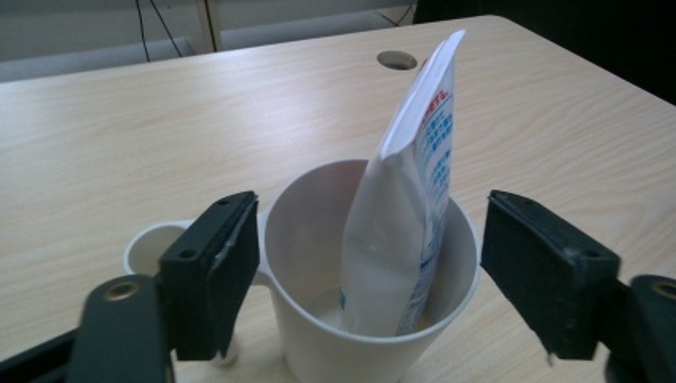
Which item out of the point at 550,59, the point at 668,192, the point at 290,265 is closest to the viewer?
the point at 290,265

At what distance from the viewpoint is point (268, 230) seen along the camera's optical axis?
0.10 metres

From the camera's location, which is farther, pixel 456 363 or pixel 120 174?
pixel 120 174

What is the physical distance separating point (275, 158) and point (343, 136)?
66mm

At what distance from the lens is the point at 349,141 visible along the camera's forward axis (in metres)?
0.30

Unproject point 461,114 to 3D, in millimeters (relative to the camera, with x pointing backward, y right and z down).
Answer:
(-345, 123, -78)

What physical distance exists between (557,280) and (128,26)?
1.38 metres

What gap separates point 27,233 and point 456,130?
1.113 ft

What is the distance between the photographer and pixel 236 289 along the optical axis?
81 millimetres

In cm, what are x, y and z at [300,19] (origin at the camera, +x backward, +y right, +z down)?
(-140.3, -15.4, -69.9)

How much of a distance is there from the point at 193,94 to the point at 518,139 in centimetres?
31.4

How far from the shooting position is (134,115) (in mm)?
308

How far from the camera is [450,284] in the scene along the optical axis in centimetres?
12.9

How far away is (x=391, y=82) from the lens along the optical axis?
1.239ft

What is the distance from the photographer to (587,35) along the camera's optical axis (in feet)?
2.35

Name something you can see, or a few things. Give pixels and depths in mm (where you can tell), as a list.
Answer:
- small side handle (150, 248): 102 mm
- white cup (319, 335): 94 mm
- tube (415, 200)

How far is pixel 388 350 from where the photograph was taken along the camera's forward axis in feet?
0.33
